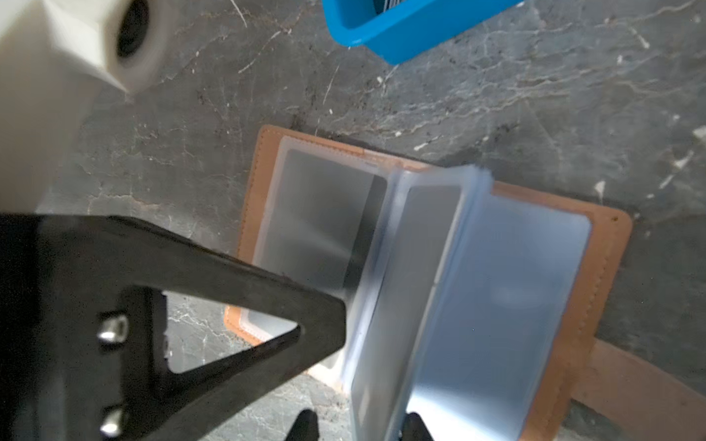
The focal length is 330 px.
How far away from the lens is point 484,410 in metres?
0.120

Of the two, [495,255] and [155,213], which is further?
[155,213]

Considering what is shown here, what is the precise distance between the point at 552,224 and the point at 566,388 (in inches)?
2.12

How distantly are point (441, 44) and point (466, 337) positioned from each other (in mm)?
113

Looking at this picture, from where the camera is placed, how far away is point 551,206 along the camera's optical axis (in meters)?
0.117

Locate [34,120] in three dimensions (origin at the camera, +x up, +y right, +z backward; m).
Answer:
(0.025, -0.085, -0.092)

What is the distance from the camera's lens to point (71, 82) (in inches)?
3.82

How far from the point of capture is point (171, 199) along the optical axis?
0.214m

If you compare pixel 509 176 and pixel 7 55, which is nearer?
pixel 7 55

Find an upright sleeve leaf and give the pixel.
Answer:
(382,402)

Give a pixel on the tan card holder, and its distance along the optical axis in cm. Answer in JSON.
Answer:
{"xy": [568, 350], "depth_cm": 11.1}

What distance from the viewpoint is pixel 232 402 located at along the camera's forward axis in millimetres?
95

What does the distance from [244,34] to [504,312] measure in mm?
189

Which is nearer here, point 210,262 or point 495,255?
point 210,262

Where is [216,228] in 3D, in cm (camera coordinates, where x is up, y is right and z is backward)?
(-0.5, -8.0, -19.6)

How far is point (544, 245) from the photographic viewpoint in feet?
0.378

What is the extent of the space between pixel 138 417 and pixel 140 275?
36 millimetres

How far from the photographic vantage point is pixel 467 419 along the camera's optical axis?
123 millimetres

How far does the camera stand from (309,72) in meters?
0.172
